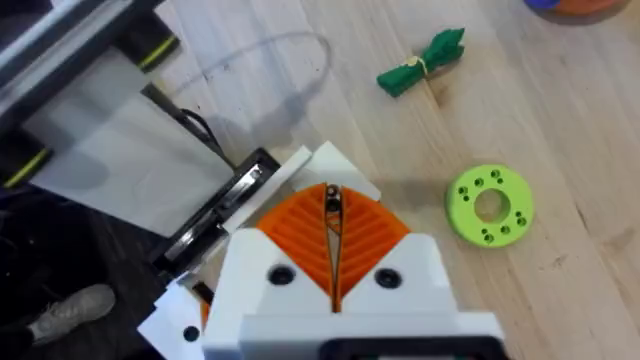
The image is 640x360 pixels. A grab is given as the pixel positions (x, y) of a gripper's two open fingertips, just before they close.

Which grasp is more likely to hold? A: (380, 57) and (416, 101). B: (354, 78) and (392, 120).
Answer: A

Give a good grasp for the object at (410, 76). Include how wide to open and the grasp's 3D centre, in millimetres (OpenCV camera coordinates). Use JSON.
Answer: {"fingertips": [[411, 48], [433, 83]], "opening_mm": 47, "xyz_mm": [111, -124, 414]}

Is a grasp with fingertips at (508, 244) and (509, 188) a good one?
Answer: No

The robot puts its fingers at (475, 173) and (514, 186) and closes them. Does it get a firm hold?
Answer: No

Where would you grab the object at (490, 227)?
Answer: [[483, 202], [533, 230]]

